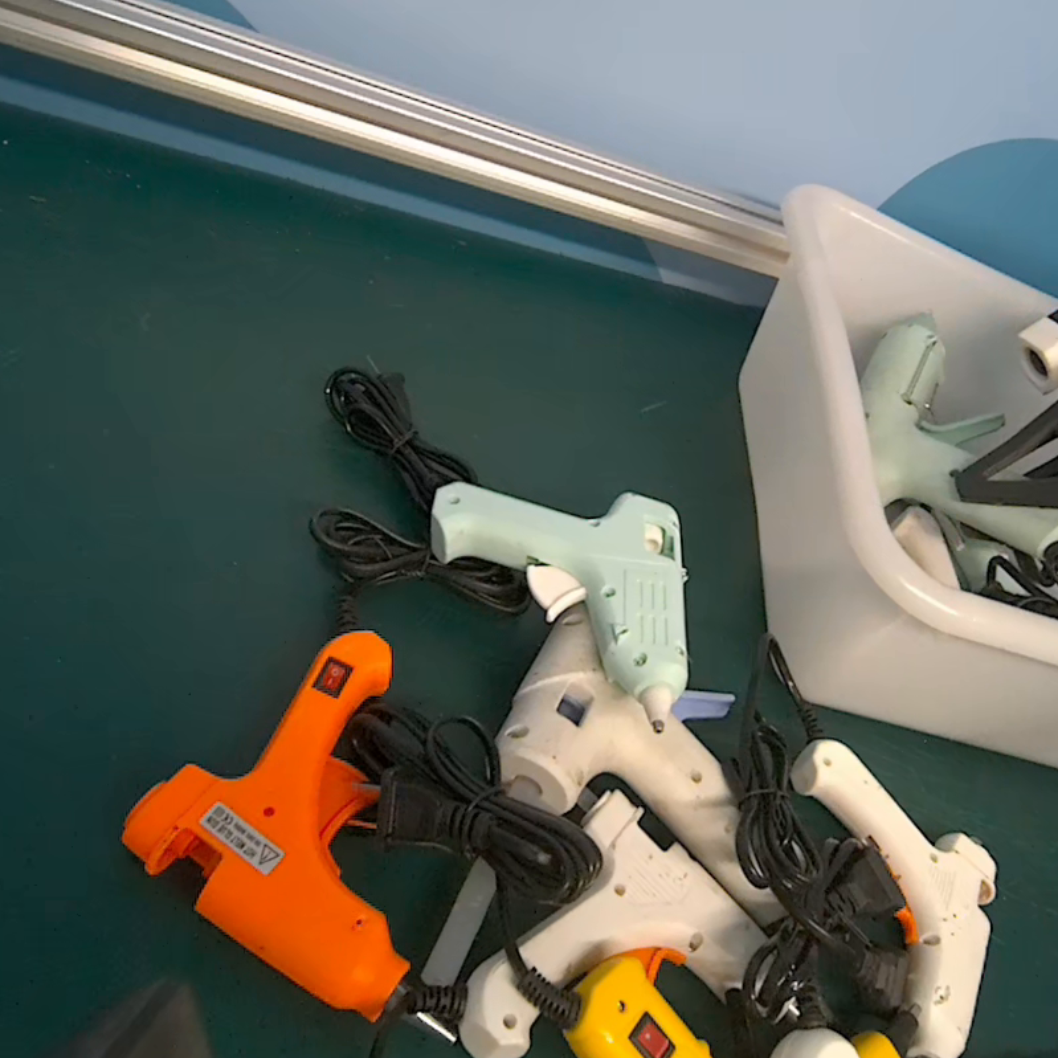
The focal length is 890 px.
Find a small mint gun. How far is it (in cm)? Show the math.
Pixel: (611, 564)
Edge pixels: (547, 613), (639, 495)
Size in pixels = √((639 − 547)² + (613 − 495)²) = 150 px
Physical size ≈ 6.3 cm
Distance from the camera = focal length × physical size / size in pixels = 890 × 6.3 / 150 = 37.4 cm
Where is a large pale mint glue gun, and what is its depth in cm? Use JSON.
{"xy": [919, 448], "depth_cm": 50.1}
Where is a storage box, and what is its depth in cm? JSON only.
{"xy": [902, 669], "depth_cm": 41.4}
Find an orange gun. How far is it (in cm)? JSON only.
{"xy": [257, 824], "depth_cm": 28.4}
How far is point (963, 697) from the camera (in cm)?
42.7
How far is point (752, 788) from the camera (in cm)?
35.6
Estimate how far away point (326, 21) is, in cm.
49.1
